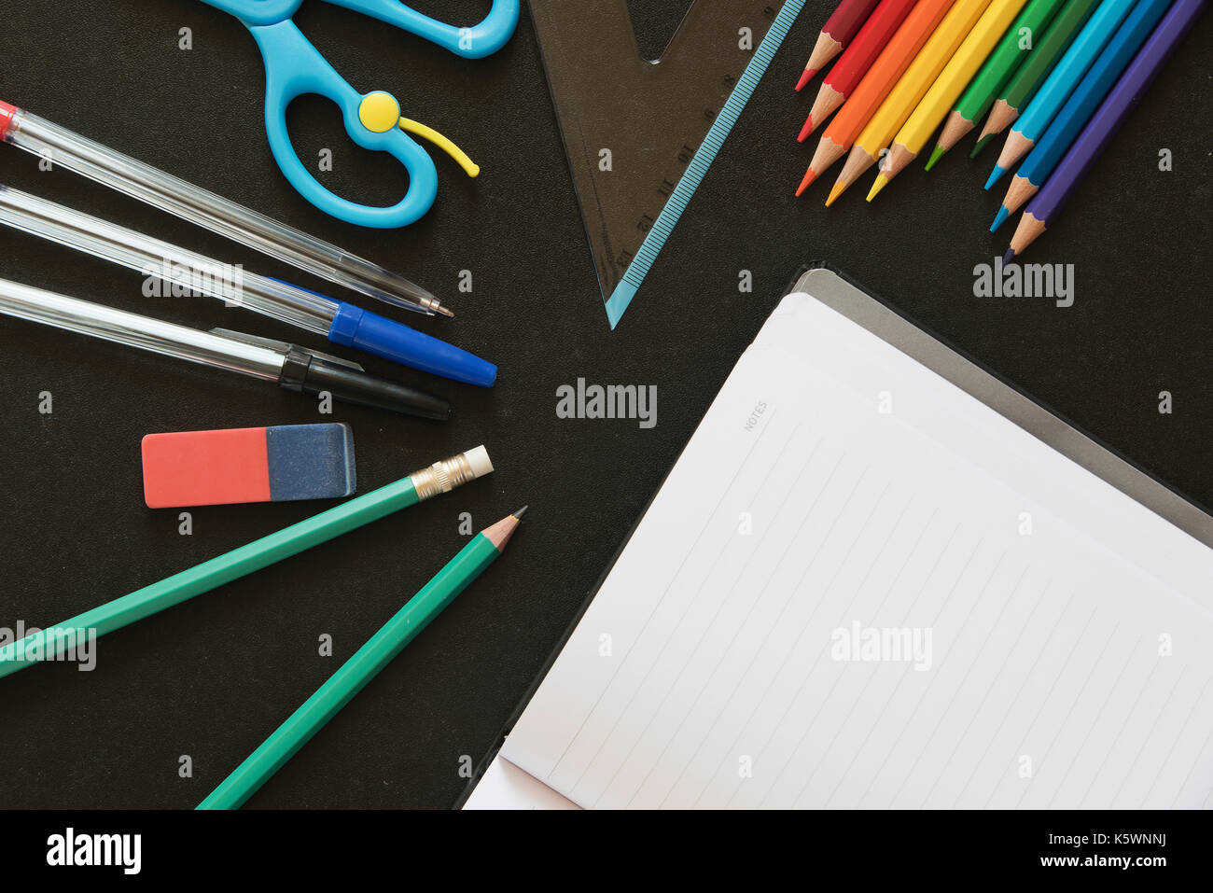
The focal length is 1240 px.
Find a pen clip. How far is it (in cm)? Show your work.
Position in the image: (284, 347)
Endpoints: (211, 329), (365, 370)
Span in the image = √((365 − 211)² + (370 − 329)²) = 159 px
True span ≈ 3.8 cm
Depth = focal length × true span ÷ span in the image = 1240 × 3.8 ÷ 159 = 29.6 cm
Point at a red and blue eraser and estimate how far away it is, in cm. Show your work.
Position in the image: (247, 465)
Endpoints: (144, 472), (352, 457)
Span in the image = √((352 − 144)² + (472 − 457)²) = 209 px
True span ≈ 5.0 cm
Depth = focal length × true span ÷ span in the image = 1240 × 5.0 ÷ 209 = 29.7 cm
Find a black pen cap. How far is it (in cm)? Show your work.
Position in the image: (358, 387)
Endpoints: (283, 366), (450, 412)
Span in the image = √((450 − 283)² + (412 − 366)²) = 173 px
True span ≈ 4.2 cm
Depth = focal length × true span ÷ span in the image = 1240 × 4.2 ÷ 173 = 30.1 cm
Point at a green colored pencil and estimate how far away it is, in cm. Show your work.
Position in the image: (363, 666)
Endpoints: (198, 807), (525, 509)
Span in the image = √((525 − 198)² + (807 − 509)²) = 442 px
True span ≈ 10.5 cm
Depth = focal length × true span ÷ span in the image = 1240 × 10.5 ÷ 442 = 29.5 cm
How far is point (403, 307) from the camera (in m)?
0.301
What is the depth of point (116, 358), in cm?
30.1
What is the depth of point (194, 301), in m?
0.302
